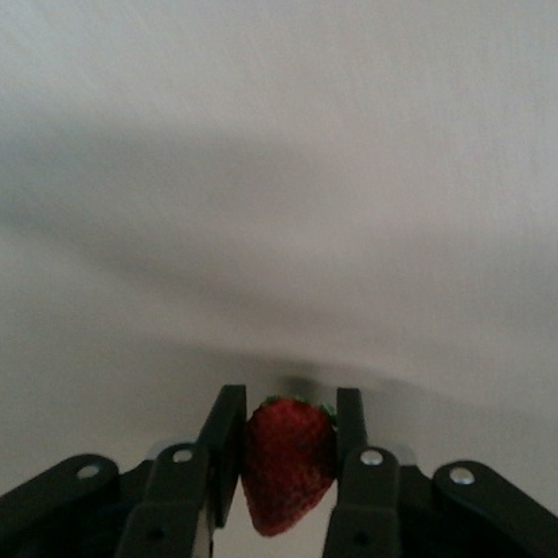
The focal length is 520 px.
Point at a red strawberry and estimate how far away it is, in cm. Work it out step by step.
Location: (288, 464)
Opposite edges: (289, 398), (289, 527)
Size in pixels = 527 − 398 = 129 px
Actual size ≈ 3.4 cm
Depth = focal length × actual size ÷ size in pixels = 520 × 3.4 ÷ 129 = 13.7 cm
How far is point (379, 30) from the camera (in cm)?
15.6
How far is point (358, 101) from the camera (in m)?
0.160
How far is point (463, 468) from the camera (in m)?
0.111
